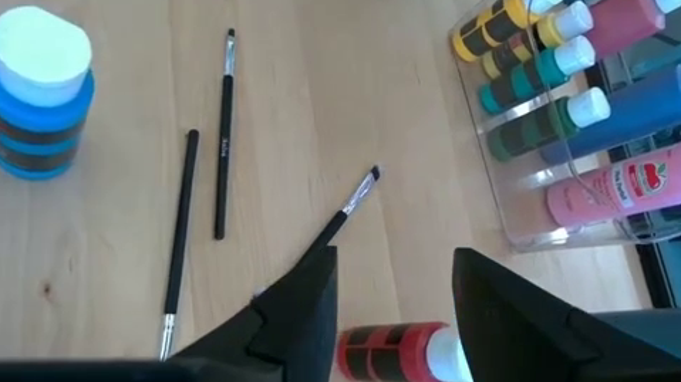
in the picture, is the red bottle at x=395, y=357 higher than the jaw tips No.
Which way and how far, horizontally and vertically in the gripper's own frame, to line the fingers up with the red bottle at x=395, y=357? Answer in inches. 0.4 inches right, 4.4 inches down.
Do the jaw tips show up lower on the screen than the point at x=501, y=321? No.
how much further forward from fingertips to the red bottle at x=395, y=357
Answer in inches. 3.9 inches.
